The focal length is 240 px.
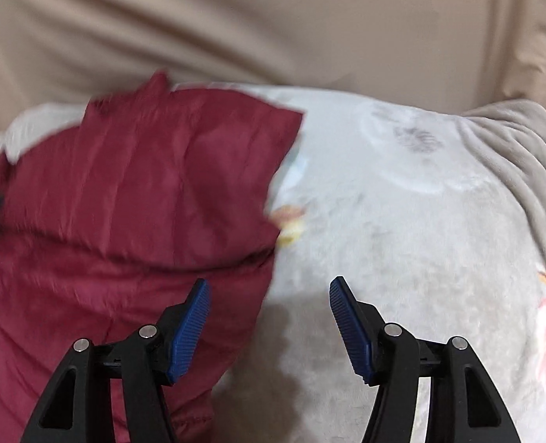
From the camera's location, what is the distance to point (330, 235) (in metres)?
0.146

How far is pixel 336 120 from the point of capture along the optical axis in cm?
21.0

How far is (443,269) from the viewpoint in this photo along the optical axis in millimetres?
115

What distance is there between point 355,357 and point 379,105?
25.4 centimetres

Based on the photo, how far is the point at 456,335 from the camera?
0.293 ft

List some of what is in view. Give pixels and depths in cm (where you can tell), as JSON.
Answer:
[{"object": "blanket", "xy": [406, 234], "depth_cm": 13.7}, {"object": "jacket", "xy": [120, 210]}]

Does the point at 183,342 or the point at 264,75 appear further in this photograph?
the point at 264,75

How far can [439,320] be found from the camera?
97 millimetres

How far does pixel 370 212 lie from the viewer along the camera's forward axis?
15.2cm

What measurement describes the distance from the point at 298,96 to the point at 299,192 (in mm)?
130

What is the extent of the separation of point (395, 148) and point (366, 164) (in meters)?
0.039

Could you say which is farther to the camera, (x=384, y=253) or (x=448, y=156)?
(x=448, y=156)

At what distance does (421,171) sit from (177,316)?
7.68 inches

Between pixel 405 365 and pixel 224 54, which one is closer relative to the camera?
pixel 405 365

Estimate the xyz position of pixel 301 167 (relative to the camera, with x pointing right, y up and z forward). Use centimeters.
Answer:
(2.2, 4.2, 18.1)

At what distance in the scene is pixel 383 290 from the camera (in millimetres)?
119

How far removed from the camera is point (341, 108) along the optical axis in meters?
0.222

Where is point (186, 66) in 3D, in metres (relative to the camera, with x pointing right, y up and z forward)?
(-0.110, 0.200, 0.250)
